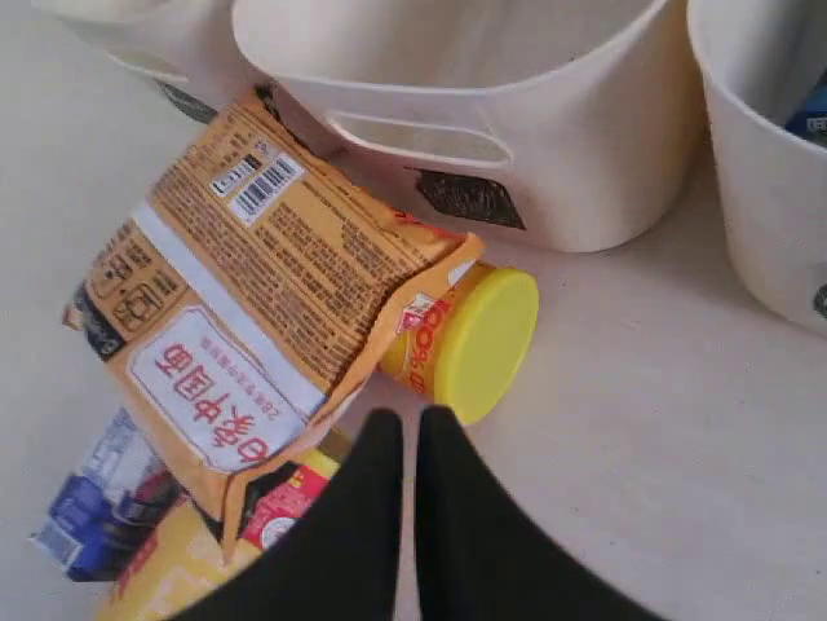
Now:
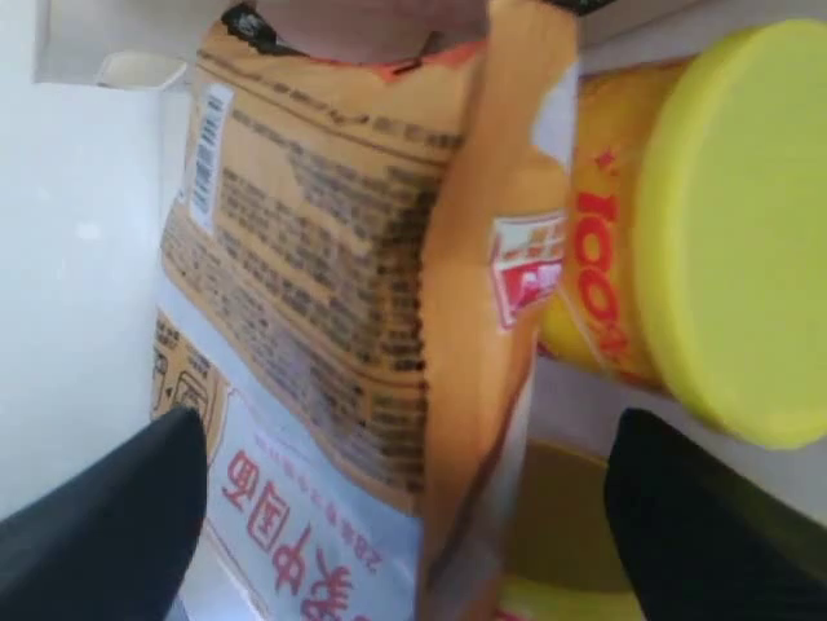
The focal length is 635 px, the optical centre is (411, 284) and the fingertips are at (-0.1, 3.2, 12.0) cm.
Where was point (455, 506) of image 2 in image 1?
[339, 398]
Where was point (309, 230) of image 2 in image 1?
[337, 259]
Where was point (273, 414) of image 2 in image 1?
[241, 330]
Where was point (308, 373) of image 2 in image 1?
[299, 317]
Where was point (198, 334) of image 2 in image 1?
[187, 268]
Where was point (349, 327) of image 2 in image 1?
[343, 306]
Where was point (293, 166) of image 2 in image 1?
[344, 230]
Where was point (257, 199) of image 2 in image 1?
[303, 229]
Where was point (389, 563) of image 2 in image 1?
[286, 416]
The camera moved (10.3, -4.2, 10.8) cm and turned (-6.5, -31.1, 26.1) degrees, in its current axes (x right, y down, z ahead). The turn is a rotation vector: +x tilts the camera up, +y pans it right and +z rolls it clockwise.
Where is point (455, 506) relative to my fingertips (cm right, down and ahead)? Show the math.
In image 1: (339, 398)
Lens distortion: small
With the camera's turn undone = (339, 398) rotated by (6.5, 31.1, -26.1) degrees = (737, 272)
Shift in x = 737 - 455 = 282 px
Pixels from centre = 737 - 411 = 326 px
Depth = (focal length * move right - pixels from centre * move ahead) / shift = (635 * 10.3 - 326 * 10.8) / 282 = (6540.5 - 3520.8) / 282 = 3019.7 / 282 = 10.7 cm
Right of the camera = (x - centre x) * depth / focal length = (455 - 411) * 10.7 / 635 = 0.7 cm
Down from the camera = (y - centre y) * depth / focal length = (506 - 284) * 10.7 / 635 = 3.7 cm
From the fingertips = (right, down, depth) - fingertips = (0.7, 3.7, 10.7) - (-0.1, 3.2, 12.0) = (0.8, 0.5, -1.3) cm
If I closed now, would that point be between the fingertips? yes
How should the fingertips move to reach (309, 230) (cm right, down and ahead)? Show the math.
In image 1: (337, 259)
Lens distortion: small
With the camera's turn undone = (337, 259) rotated by (6.5, 31.1, -26.1) degrees = (666, 136)
Shift in x = 666 - 309 = 357 px
Pixels from centre = 666 - 411 = 255 px
Depth = (focal length * move right - pixels from centre * move ahead) / shift = (635 * 10.3 - 255 * 10.8) / 357 = (6540.5 - 2754) / 357 = 3786.5 / 357 = 10.6 cm
Right of the camera = (x - centre x) * depth / focal length = (309 - 411) * 10.6 / 635 = -1.7 cm
Down from the camera = (y - centre y) * depth / focal length = (230 - 284) * 10.6 / 635 = -0.9 cm
From the fingertips = (right, down, depth) - fingertips = (-1.7, -0.9, 10.6) - (-0.1, 3.2, 12.0) = (-1.6, -4.1, -1.4) cm
If I closed now, would that point be between the fingertips? no
